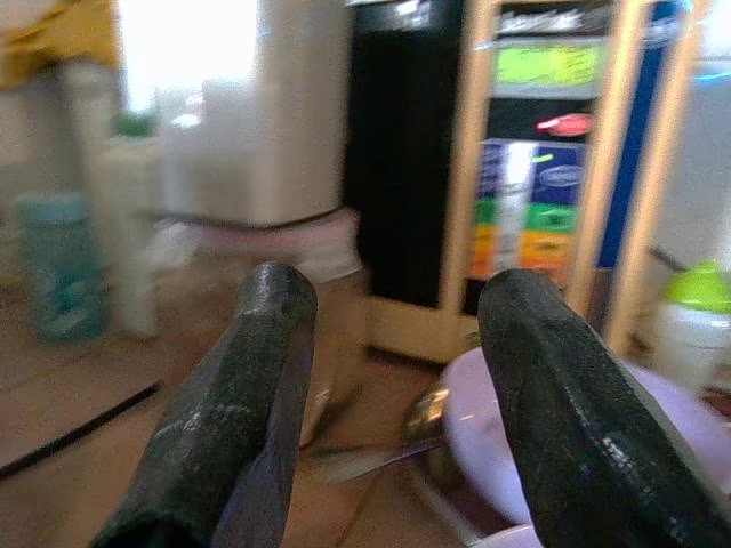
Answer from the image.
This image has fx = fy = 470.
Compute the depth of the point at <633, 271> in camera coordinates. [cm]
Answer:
about 30.4 centimeters
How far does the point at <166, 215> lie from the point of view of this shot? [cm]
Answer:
about 25.6 centimeters
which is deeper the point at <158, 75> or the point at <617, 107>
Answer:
the point at <617, 107>
